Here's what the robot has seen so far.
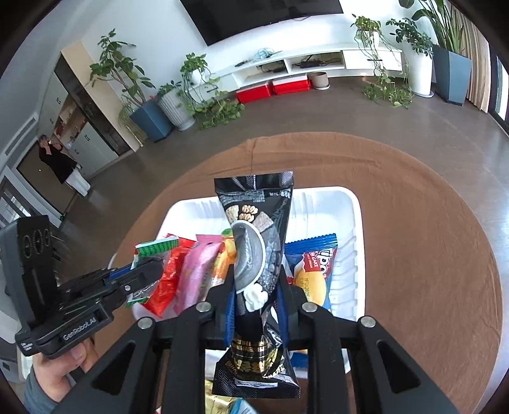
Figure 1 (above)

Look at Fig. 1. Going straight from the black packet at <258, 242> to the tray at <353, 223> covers 132 mm.
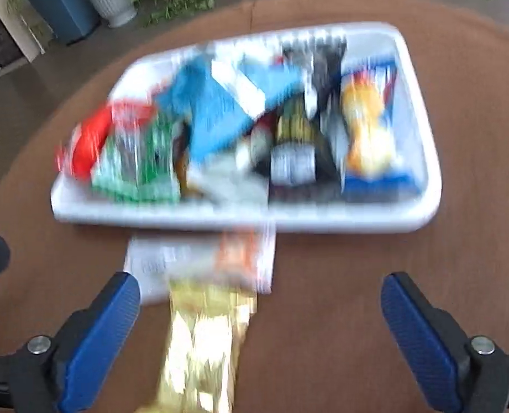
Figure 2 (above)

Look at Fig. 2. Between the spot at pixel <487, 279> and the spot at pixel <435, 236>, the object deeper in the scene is the spot at pixel <435, 236>.
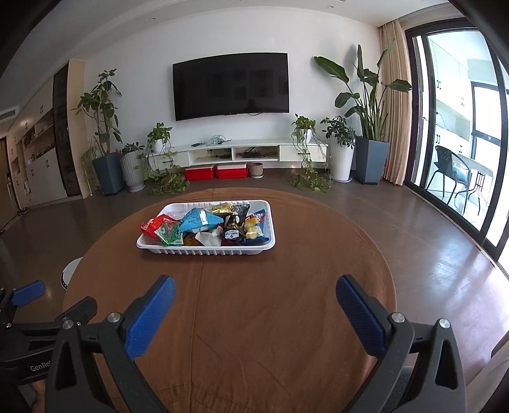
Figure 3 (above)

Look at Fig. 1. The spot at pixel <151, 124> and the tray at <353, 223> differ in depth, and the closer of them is the tray at <353, 223>.
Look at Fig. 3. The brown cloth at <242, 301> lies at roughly 253 mm from the camera.
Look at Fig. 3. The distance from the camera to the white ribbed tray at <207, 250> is 333 mm.
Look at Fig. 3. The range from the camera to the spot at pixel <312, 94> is 1885 mm.
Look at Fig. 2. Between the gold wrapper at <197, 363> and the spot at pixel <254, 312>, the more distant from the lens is the spot at pixel <254, 312>.
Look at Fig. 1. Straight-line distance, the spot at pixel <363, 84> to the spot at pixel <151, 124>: 2358 mm.
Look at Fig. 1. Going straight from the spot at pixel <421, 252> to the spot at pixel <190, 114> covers 2256 mm.
